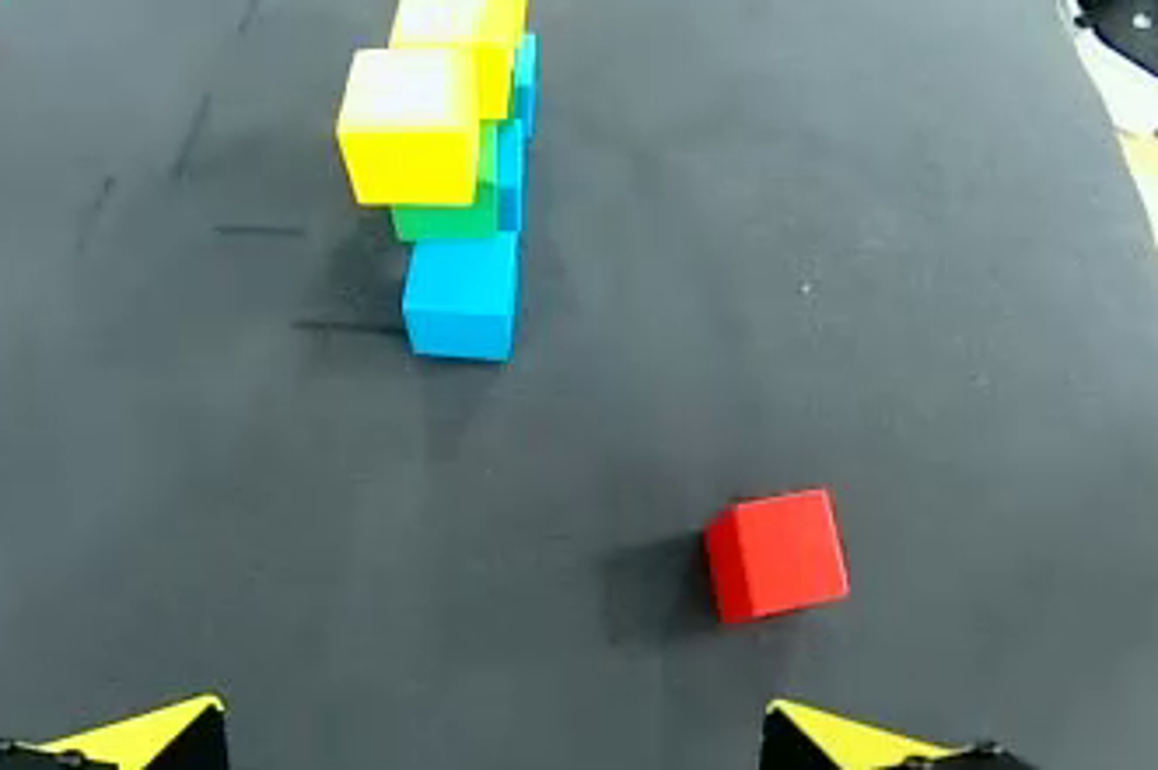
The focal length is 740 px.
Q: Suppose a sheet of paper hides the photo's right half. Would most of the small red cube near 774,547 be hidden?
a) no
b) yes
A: b
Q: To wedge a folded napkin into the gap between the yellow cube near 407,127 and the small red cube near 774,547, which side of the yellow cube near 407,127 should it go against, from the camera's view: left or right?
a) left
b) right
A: b
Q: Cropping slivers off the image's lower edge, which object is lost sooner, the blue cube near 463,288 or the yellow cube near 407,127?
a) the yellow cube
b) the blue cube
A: b
